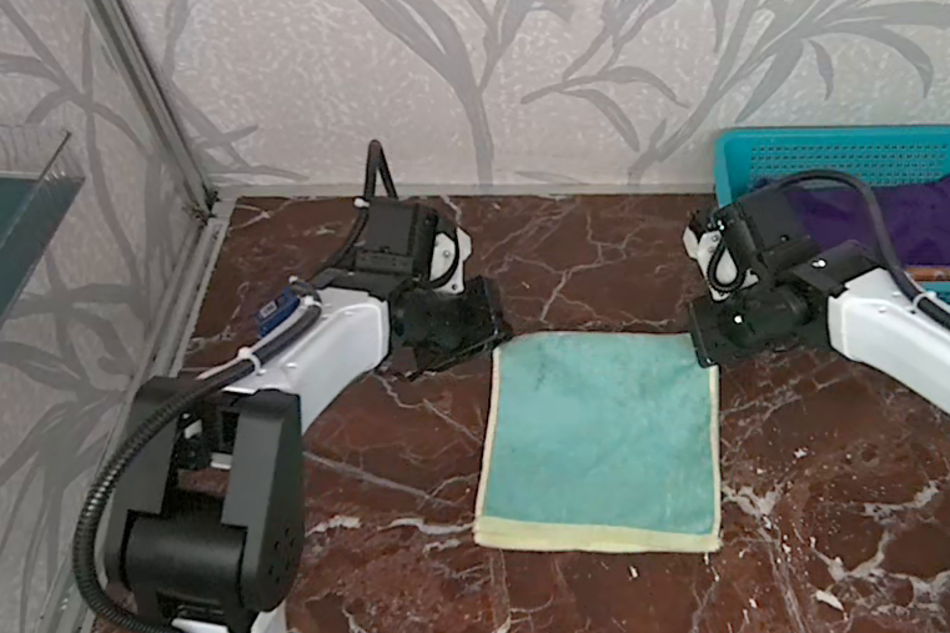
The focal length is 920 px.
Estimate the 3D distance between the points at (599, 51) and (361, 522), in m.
0.610
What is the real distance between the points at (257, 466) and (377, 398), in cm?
54.0
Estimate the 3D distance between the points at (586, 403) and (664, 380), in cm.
9.0
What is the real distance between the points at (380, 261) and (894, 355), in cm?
43.0
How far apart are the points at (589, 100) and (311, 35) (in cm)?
34.8
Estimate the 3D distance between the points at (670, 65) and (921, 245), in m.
0.379
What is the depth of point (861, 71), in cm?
115.5
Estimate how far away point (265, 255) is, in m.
1.184
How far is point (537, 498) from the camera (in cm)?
96.2
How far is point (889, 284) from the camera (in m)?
0.671
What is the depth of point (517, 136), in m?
1.225
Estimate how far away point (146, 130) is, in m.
1.160
